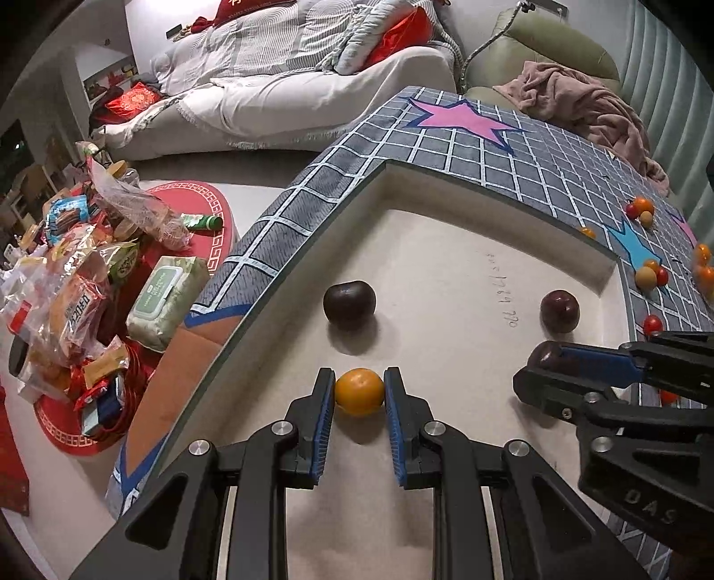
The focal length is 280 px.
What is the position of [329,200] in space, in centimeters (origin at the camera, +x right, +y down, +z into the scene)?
(-2.6, -8.7, 21.7)

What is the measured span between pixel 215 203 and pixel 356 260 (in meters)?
0.533

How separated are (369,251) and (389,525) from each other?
6.34 inches

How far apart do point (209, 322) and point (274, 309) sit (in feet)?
0.172

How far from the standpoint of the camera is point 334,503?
102mm

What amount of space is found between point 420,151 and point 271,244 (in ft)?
0.657

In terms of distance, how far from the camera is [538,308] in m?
0.155

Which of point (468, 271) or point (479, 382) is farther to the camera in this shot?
point (468, 271)

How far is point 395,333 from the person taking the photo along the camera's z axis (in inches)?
5.83

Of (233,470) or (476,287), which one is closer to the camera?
(233,470)

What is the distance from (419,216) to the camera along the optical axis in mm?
201

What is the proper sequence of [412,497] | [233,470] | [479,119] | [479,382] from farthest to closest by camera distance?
[479,119]
[479,382]
[412,497]
[233,470]

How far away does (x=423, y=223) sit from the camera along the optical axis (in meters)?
0.196

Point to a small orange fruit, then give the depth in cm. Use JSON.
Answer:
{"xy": [359, 390], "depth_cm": 10.9}

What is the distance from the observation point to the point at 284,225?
0.191 meters

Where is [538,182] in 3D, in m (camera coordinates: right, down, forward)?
(0.206, -0.141, 0.245)

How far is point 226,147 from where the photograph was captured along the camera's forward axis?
110.4cm

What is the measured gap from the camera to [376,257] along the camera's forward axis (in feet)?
0.586
